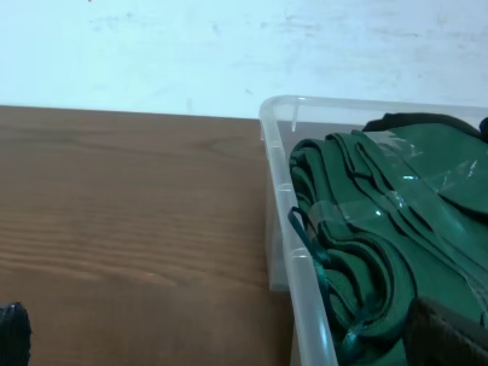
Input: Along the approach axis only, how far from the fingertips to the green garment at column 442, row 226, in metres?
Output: Roughly 0.077 m ahead of the tips.
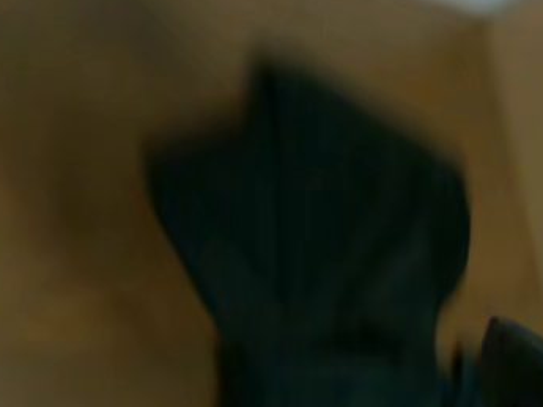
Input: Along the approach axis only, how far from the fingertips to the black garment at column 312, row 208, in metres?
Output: Roughly 0.274 m ahead of the tips.
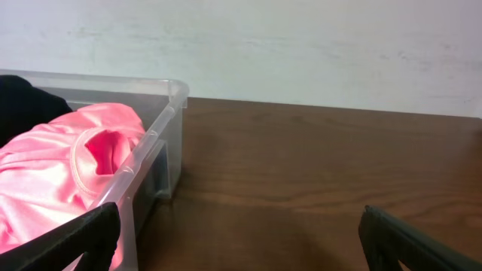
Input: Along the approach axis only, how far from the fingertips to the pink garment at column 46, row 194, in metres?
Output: Roughly 0.069 m ahead of the tips.
